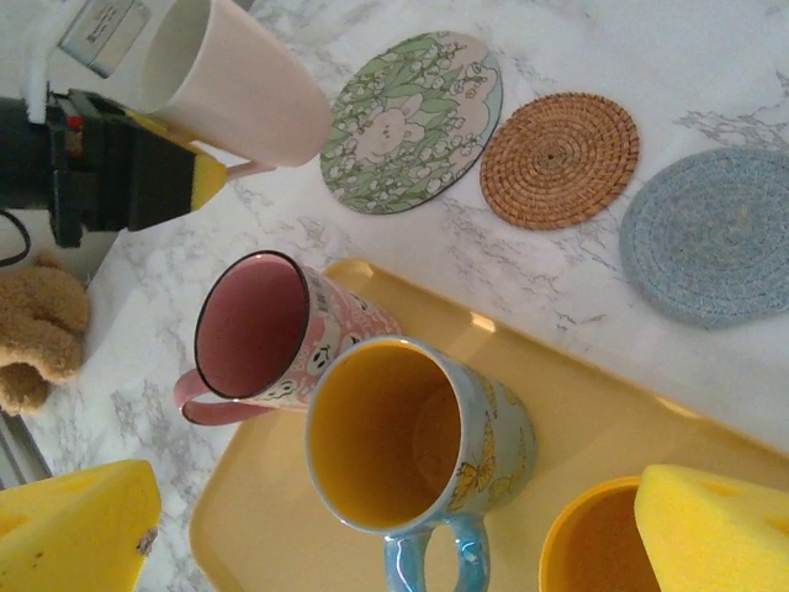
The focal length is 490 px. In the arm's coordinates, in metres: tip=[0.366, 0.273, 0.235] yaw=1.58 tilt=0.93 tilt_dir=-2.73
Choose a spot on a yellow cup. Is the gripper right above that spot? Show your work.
Yellow cup: at (593, 548)
Where the gripper would land: (580, 497)
Offset right in the picture ≈ 0.005 m
Offset up in the picture ≈ -0.024 m
Picture right, in the arm's axes = (cos(yaw), sin(yaw)) = (cos(1.58), sin(1.58)) = (-0.009, 1.000)
Picture up, in the arm's axes = (-sin(yaw), cos(yaw)) = (-1.000, -0.009)
Move = offset right * picture right + offset up * picture up = 0.005 * (-0.009, 1.000) + (-0.024) * (-1.000, -0.009) = (0.024, 0.005) m
Target = tip + move = (0.366, 0.273) + (0.024, 0.005) = (0.390, 0.278) m
Length of the move = sqrt(0.024^2 + 0.005^2) = 0.025 m
Lined up (within 0.02 m)? 0.025 >= 0.02, so no
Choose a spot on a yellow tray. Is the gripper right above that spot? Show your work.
Yellow tray: at (264, 535)
Where the gripper would land: (580, 497)
Offset right in the picture ≈ -0.231 m
Offset up in the picture ≈ -0.026 m
Picture right, in the arm's axes = (cos(yaw), sin(yaw)) = (cos(1.58), sin(1.58)) = (-0.009, 1.000)
Picture up, in the arm's axes = (-sin(yaw), cos(yaw)) = (-1.000, -0.009)
Move = offset right * picture right + offset up * picture up = -0.231 * (-0.009, 1.000) + (-0.026) * (-1.000, -0.009) = (0.028, -0.231) m
Target = tip + move = (0.366, 0.273) + (0.028, -0.231) = (0.394, 0.042) m
Length of the move = sqrt(0.028^2 + (-0.231)^2) = 0.233 m
Lined up (within 0.02 m)? 0.233 >= 0.02, so no
